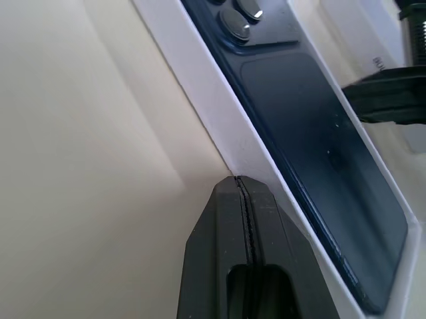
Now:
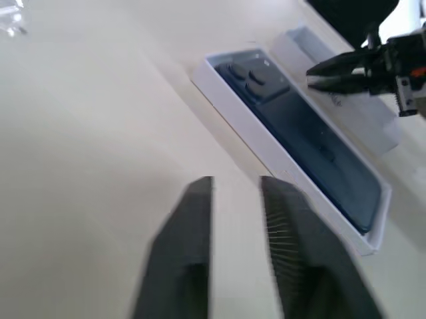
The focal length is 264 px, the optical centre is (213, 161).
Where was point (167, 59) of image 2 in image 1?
out of view
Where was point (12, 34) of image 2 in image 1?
out of view
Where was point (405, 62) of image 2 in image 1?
out of view
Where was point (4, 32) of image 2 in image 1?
out of view
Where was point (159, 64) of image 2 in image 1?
out of view
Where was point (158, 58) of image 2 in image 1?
out of view
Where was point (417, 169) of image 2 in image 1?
out of view
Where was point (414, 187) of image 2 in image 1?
out of view
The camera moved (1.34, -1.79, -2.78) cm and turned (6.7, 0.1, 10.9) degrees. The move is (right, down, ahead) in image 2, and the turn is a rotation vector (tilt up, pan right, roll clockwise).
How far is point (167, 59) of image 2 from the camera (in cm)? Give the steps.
Match in image 1: out of view, so can't triangulate
Depth by eye ~ 21.1 cm
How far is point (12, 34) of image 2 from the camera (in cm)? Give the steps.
Match in image 1: out of view, so can't triangulate
Depth by eye ~ 15.1 cm
